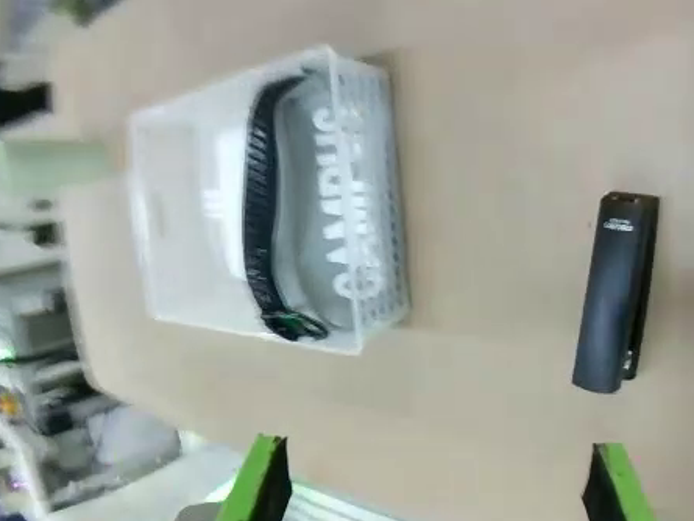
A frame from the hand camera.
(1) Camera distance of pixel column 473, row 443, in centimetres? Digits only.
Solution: 44.5
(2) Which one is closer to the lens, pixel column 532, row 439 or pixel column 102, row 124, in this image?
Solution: pixel column 532, row 439
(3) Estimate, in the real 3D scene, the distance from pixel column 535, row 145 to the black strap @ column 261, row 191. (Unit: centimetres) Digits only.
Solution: 18.5
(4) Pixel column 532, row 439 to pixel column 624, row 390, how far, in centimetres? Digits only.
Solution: 9.1
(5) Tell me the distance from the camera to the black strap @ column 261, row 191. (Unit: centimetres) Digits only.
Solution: 38.1
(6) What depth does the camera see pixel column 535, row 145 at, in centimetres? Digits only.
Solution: 35.1
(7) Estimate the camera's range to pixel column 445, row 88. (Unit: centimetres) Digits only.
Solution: 39.3
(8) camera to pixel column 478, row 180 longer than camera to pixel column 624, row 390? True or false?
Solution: True
